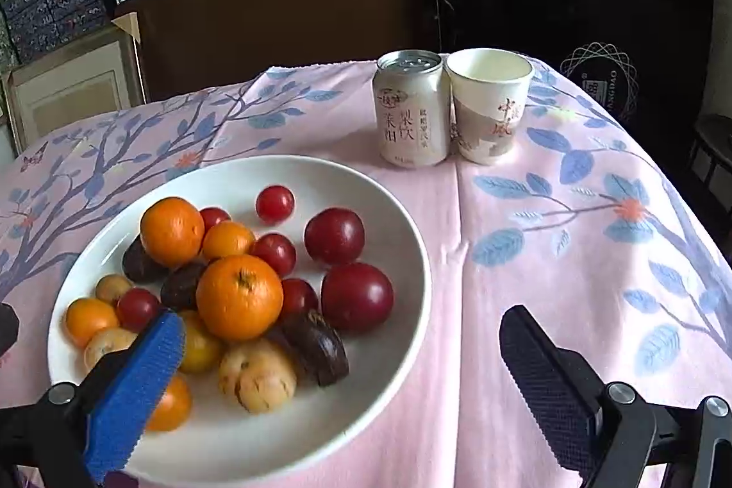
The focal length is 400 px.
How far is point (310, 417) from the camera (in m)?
0.18
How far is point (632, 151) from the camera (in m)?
0.29
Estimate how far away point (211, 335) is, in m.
0.20
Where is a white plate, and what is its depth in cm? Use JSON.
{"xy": [225, 447], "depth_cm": 16.8}
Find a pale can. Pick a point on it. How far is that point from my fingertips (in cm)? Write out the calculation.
Where the fingertips would meet: at (347, 310), depth: about 12.9 cm
Pale can: at (410, 82), depth: about 28.8 cm
Ahead = object depth - fingertip depth = 28.8 - 12.9 = 15.9 cm
Right of the fingertips: about 4.9 cm
Down from the fingertips: about -12.7 cm
Distance = sqrt(ahead^2 + right^2 + down^2) = sqrt(15.9^2 + 4.9^2 + (-12.7)^2) = 20.9 cm
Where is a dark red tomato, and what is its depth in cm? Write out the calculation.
Location: (271, 247)
Edge pixels: (259, 239), (294, 265)
Span in the image = sqrt((294 - 259)^2 + (265 - 239)^2) = 44 px
Real span: about 2.8 cm
Depth = focal length * real span / span in the image = 400 * 2.8 / 44 = 25.5 cm
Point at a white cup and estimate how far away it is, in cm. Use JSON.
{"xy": [492, 108], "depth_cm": 28.2}
